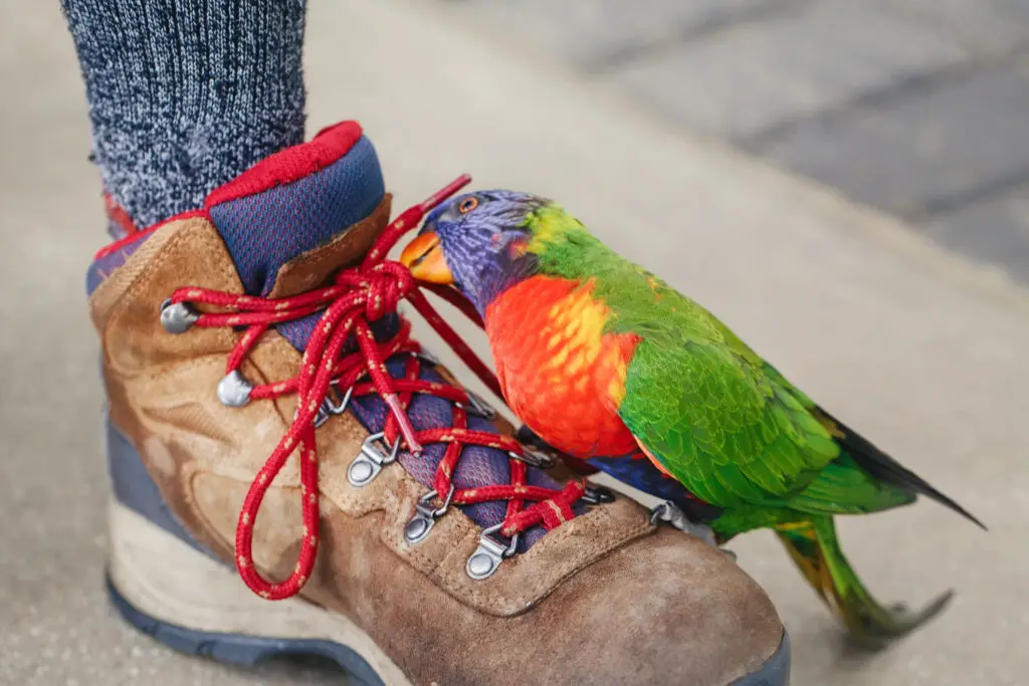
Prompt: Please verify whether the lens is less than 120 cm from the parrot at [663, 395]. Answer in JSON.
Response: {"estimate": true}

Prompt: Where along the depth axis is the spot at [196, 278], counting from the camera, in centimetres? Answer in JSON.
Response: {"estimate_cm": 56.1}

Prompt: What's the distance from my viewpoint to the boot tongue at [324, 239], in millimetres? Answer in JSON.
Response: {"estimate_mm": 567}

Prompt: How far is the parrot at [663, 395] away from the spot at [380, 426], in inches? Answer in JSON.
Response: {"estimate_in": 4.5}

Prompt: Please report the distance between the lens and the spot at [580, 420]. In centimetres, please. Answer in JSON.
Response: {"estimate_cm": 53.6}

